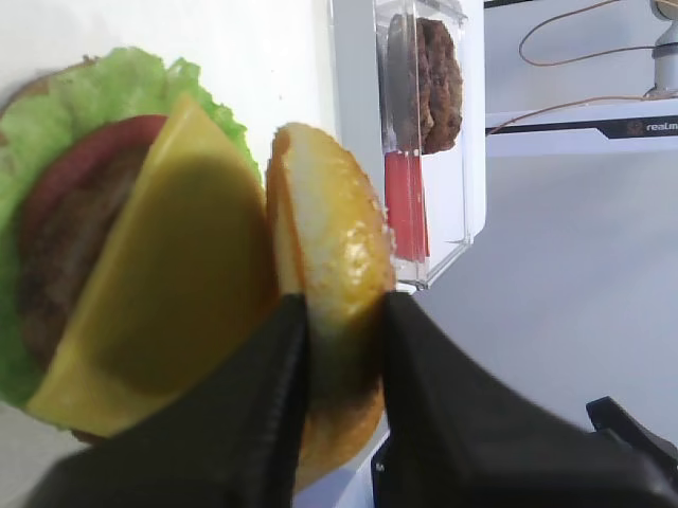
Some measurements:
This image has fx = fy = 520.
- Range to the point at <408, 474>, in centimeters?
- 9.1 cm
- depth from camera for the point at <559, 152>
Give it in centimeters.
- 118.1 cm
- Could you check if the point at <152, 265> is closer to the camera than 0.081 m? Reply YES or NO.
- NO
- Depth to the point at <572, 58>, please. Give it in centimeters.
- 149.0 cm
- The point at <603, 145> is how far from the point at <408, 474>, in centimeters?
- 120.5 cm
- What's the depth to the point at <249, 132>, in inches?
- 10.0 in
